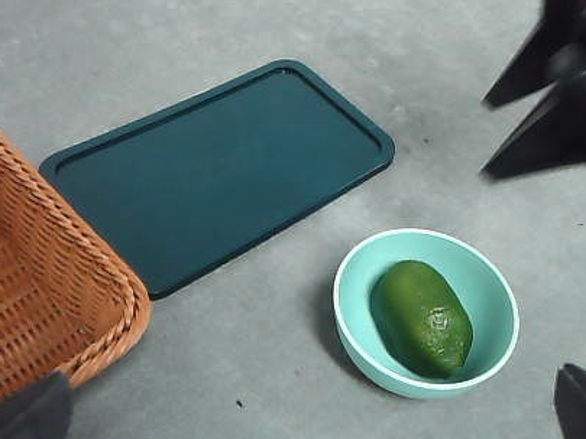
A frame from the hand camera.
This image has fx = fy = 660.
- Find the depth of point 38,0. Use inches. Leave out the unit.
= 26.5
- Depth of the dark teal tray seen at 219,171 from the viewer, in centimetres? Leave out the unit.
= 54.2
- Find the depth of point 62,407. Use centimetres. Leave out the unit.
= 12.1
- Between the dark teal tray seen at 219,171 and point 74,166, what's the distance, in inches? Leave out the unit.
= 4.5
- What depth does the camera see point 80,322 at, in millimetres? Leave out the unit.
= 433
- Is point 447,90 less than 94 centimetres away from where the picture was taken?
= yes
